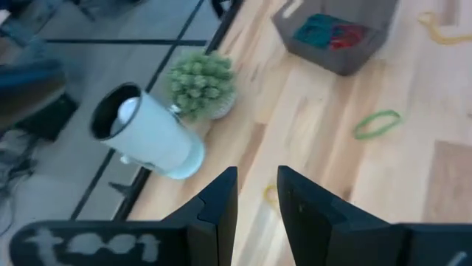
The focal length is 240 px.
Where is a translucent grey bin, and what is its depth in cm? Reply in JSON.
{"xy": [367, 13], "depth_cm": 47.2}
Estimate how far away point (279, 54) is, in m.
0.545
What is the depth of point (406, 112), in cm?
37.9
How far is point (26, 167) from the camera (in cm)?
244.6
